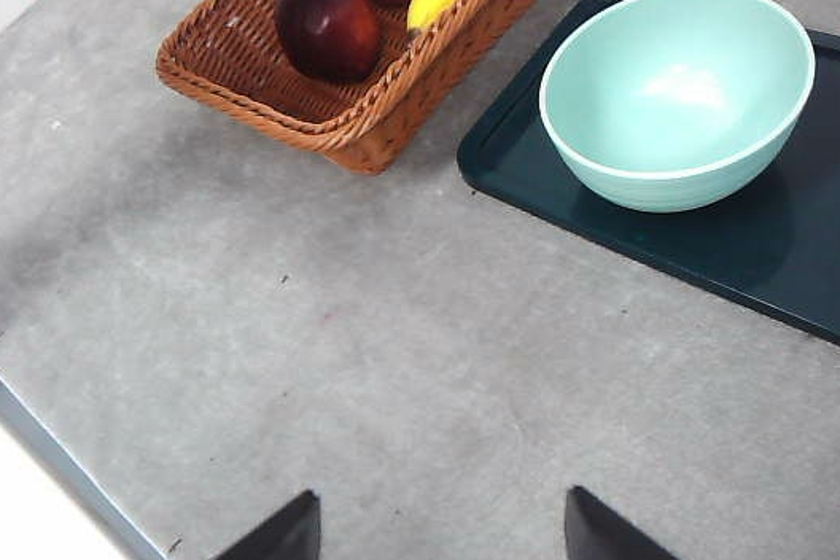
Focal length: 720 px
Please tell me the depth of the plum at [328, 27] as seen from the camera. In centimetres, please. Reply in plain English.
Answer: Looks like 43.5 cm.
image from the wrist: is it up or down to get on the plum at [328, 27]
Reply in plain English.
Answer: The gripper should go up.
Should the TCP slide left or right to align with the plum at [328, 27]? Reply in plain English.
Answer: Left!
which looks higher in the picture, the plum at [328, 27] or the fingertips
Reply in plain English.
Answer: In the picture, the plum at [328, 27] appears higher than the fingertips.
